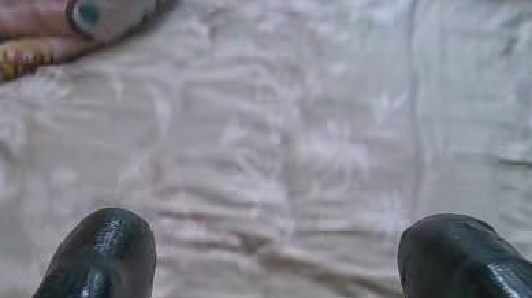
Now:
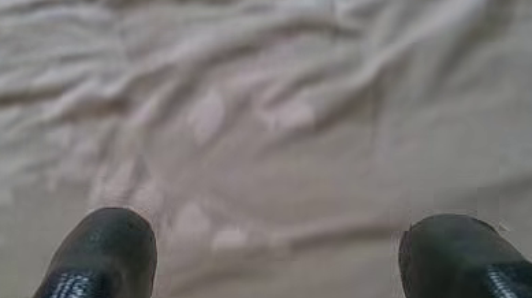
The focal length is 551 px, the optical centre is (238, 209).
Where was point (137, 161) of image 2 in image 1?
out of view
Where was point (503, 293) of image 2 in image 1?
on the gripper
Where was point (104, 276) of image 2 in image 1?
on the gripper
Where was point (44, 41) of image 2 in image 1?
[209, 281]
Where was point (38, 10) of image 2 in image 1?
[211, 248]
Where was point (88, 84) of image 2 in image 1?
out of view
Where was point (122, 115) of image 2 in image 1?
out of view
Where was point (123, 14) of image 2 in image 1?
[271, 276]
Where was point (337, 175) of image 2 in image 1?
out of view
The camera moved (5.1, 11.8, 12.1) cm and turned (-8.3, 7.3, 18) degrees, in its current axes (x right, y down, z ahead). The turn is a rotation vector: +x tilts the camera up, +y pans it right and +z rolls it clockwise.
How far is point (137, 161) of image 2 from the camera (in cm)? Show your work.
Same point in image 1: out of view, so can't triangulate
Estimated depth: about 28.9 cm
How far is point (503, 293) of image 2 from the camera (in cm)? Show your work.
Same point in image 1: it moves with the camera, so can't triangulate
Estimated depth: about 6.8 cm
